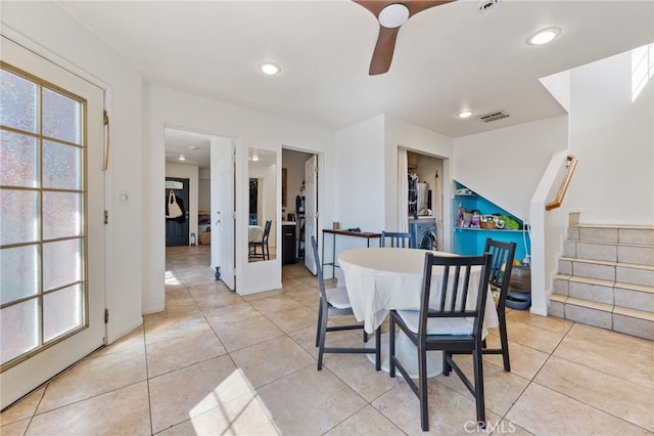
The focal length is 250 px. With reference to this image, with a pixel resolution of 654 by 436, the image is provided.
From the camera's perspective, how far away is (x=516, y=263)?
3672mm

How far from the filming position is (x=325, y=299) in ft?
5.96

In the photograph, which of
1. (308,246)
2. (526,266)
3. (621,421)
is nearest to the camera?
(621,421)

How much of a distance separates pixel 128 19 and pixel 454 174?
4798 millimetres

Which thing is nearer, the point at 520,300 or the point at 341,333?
the point at 341,333

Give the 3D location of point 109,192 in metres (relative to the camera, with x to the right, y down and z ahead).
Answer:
(-1.82, -0.21, 2.10)

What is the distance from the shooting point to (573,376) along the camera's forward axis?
5.61ft

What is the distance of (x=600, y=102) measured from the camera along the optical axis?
144 inches

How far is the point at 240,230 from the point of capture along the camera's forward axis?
3312 millimetres

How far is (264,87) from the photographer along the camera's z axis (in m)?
2.71

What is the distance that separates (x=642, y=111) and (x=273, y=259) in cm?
541

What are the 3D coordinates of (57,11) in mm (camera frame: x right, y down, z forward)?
(-1781, -1362, 1658)

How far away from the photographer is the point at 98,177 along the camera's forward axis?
200 centimetres

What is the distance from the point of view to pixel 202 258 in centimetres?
587

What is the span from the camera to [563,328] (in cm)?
244

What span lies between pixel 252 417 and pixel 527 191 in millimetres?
4606

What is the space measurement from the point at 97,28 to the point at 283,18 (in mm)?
1415

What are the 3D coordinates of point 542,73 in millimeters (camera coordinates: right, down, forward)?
(2097, -1409, 2443)

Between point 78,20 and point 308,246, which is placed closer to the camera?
point 78,20

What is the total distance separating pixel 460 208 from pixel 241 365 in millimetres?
4507

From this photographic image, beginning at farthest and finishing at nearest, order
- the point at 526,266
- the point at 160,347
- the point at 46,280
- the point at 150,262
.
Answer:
1. the point at 526,266
2. the point at 150,262
3. the point at 160,347
4. the point at 46,280

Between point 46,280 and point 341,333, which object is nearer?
point 46,280

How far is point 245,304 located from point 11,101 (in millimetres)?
2462
